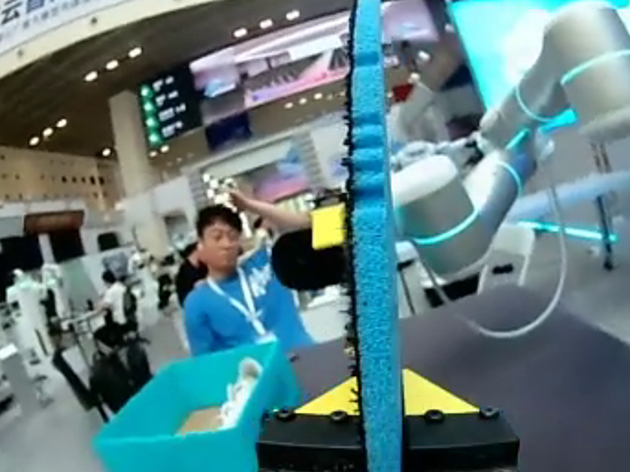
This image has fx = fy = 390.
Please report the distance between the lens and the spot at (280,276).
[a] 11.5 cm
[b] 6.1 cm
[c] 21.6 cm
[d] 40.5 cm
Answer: [d] 40.5 cm
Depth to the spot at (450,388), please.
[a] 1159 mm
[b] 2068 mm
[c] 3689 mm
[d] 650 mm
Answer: [d] 650 mm
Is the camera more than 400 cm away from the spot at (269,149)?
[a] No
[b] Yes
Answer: [b] Yes
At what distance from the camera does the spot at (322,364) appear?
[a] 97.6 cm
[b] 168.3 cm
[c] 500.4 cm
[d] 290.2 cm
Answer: [a] 97.6 cm
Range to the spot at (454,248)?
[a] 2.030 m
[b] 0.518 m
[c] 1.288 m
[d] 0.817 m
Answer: [b] 0.518 m
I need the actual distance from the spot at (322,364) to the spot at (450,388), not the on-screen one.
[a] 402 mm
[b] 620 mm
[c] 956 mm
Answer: [a] 402 mm
